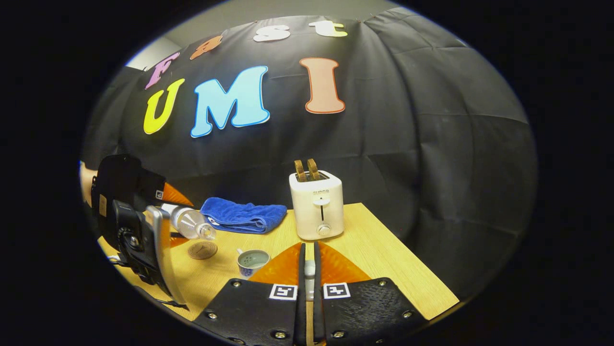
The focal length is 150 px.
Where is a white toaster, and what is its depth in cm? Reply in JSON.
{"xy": [316, 195], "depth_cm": 33.0}
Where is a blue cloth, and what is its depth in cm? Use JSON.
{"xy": [248, 217], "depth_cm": 44.8}
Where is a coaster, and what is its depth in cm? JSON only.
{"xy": [203, 249], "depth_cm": 28.6}
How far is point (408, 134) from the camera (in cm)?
44.8
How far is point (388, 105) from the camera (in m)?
0.480
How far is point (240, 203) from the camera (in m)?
0.567
